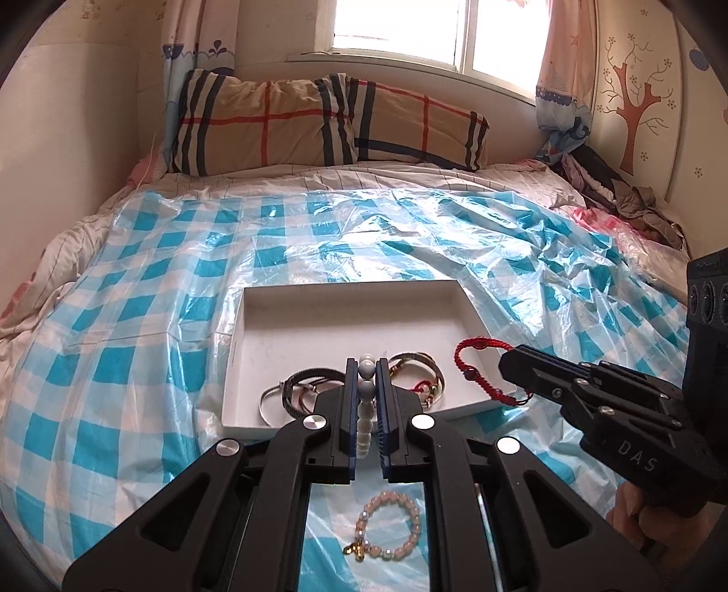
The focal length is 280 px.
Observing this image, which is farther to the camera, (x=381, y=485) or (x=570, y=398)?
(x=381, y=485)

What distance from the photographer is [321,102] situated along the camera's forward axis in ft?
2.490

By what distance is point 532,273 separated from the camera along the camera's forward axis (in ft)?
1.432

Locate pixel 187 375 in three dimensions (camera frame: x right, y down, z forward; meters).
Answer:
(-0.196, 0.089, 0.263)

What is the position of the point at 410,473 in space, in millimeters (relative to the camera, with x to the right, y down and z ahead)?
(13, 49, 66)

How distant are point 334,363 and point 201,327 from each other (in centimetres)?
18.3

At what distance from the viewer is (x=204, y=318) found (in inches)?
13.23

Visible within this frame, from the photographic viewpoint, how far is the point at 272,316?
0.341m

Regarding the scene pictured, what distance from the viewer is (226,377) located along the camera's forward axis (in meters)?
0.236

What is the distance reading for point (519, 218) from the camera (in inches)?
25.73

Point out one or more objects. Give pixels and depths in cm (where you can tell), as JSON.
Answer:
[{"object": "pink bead bracelet", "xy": [387, 528]}, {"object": "dark band", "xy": [305, 387]}, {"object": "window", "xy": [409, 27]}, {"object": "white bead bracelet", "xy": [365, 410]}, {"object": "plaid pillow", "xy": [318, 122], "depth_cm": 77.6}, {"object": "white tray", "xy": [468, 310], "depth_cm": 35.1}]

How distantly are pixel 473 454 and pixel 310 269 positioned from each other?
0.391 meters

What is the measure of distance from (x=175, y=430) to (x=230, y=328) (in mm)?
144

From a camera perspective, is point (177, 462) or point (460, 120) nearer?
point (177, 462)

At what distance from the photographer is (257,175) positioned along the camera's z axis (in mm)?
777

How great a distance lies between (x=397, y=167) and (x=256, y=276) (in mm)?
633

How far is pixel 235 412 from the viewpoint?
9.42 inches

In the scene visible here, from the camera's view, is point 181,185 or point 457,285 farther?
point 181,185
